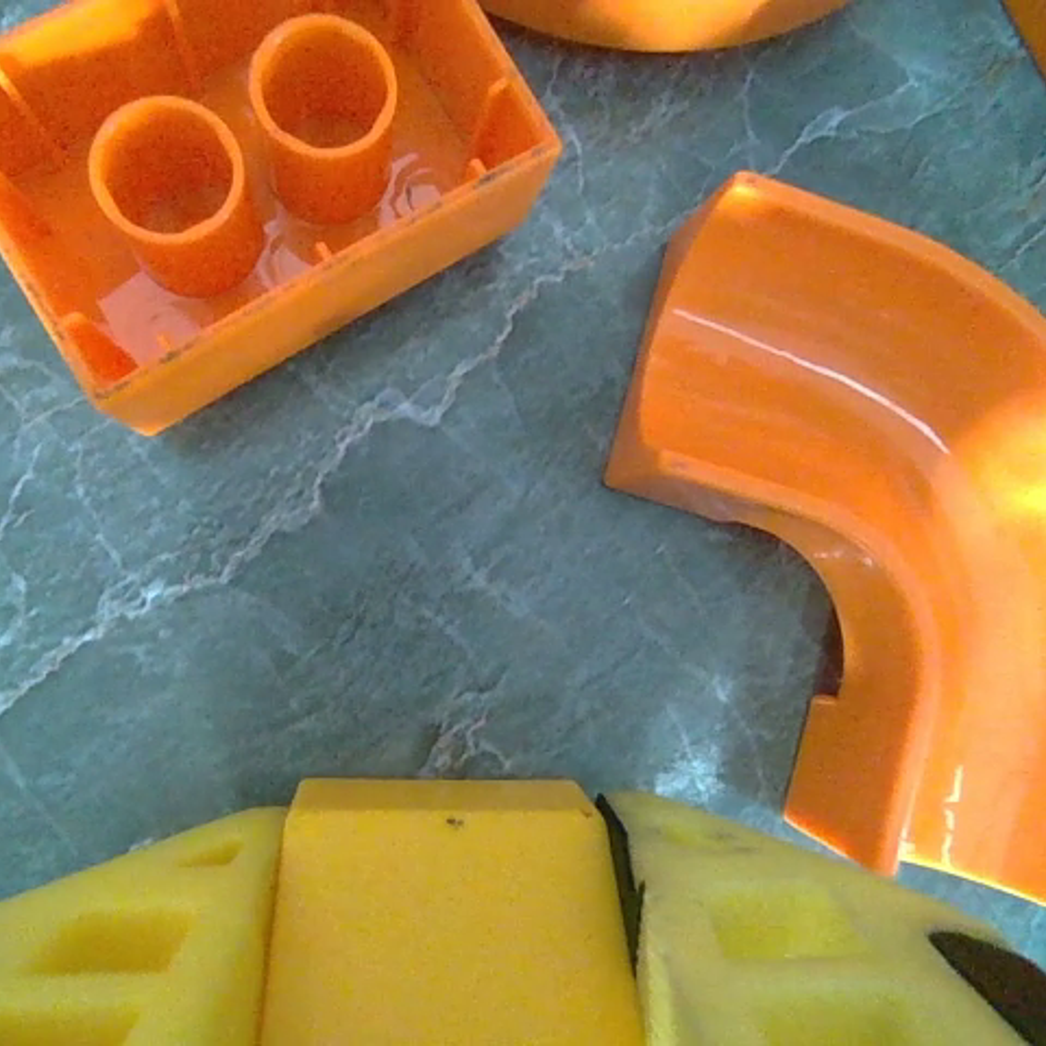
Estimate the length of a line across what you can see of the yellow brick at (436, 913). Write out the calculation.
Real size: about 3.1 cm
Edge pixels: (275, 913), (619, 913)
Size in the image = 619 - 275 = 344 px
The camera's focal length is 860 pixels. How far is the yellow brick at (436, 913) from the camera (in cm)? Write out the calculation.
Distance from the camera = focal length * real size / size in the image = 860 * 3.1 / 344 = 7.8 cm
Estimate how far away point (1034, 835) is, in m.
0.09
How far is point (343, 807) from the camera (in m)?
0.08
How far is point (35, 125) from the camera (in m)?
0.08
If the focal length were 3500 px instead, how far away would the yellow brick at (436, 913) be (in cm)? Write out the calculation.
Distance from the camera = focal length * real size / size in the image = 3500 * 3.1 / 344 = 31.5 cm
